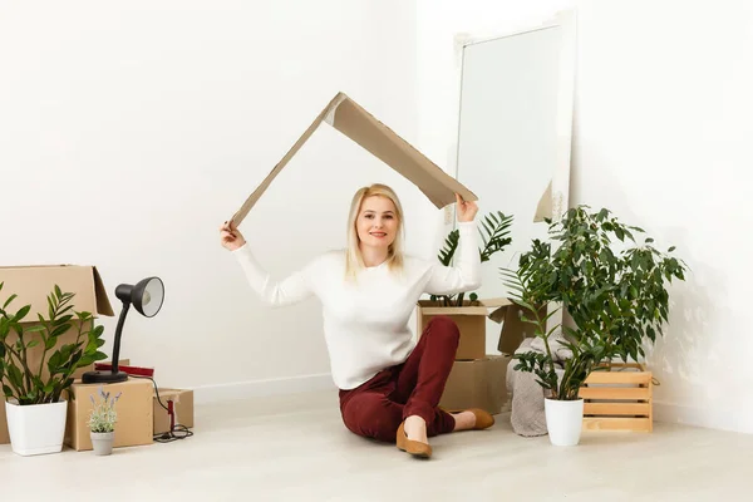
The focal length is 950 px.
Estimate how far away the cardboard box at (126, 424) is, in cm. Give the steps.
Opposite edges: (67, 415), (153, 414)
True span ≈ 27.8 cm
Span in pixels = √((153 - 67)² + (415 - 414)²) = 86 px
Distance from the camera = focal length · true span / span in pixels = 950 · 27.8 / 86 = 307.1 cm
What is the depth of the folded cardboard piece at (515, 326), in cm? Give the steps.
Opposite edges: (499, 306), (513, 354)
True span ≈ 19.9 cm
Span in pixels = √((513 - 499)² + (354 - 306)²) = 50 px
Distance from the camera = focal length · true span / span in pixels = 950 · 19.9 / 50 = 378.1 cm
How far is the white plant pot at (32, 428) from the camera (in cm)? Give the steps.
Opposite edges: (7, 426), (65, 426)
True span ≈ 18.3 cm
Span in pixels = 65 - 7 = 58 px
Distance from the camera = focal length · true span / span in pixels = 950 · 18.3 / 58 = 299.7 cm
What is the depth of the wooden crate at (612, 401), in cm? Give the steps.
Opposite edges: (579, 394), (652, 394)
True span ≈ 25.7 cm
Span in pixels = 652 - 579 = 73 px
Distance from the camera = focal length · true span / span in pixels = 950 · 25.7 / 73 = 334.5 cm
